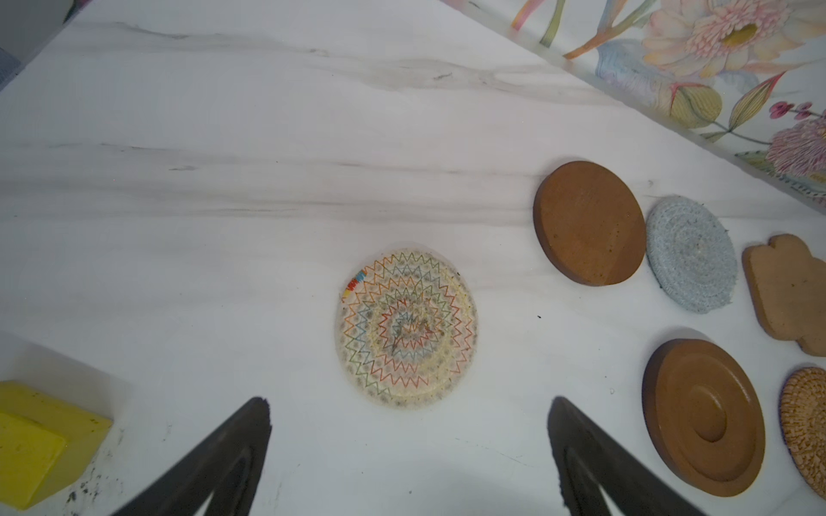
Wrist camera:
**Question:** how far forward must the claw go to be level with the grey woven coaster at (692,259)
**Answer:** About 179 mm.

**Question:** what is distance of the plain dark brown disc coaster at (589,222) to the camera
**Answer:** About 252 mm.

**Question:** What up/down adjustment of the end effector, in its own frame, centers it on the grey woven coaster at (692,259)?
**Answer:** Down by 42 mm.

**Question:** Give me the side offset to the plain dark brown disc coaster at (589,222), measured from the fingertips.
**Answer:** Right by 157 mm.

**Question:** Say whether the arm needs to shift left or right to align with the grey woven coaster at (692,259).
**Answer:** Right.

